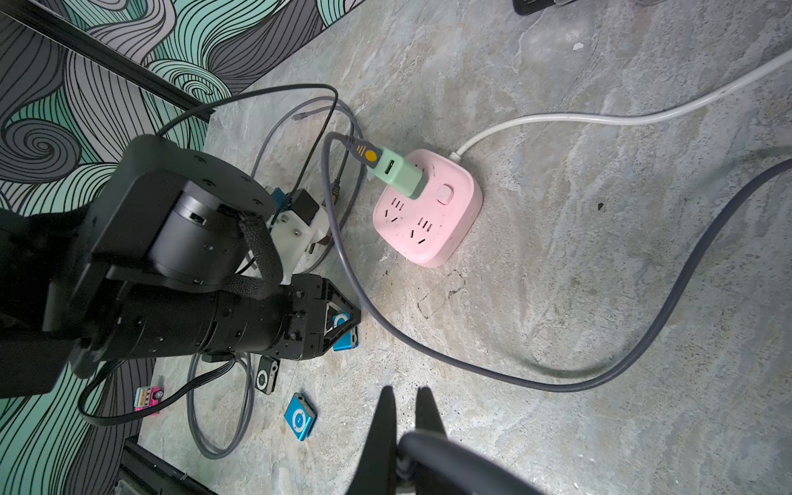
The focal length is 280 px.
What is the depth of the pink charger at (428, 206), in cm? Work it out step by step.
Physical size: about 9.8 cm
Edge pixels: (399, 252), (456, 164)
Size in the image = sqrt((456 - 399)^2 + (252 - 164)^2) = 105 px
Depth = focal length * physical size / size in the image = 280 * 9.8 / 105 = 26.1 cm
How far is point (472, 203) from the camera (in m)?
0.259
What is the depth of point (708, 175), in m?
0.196
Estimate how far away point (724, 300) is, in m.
0.178
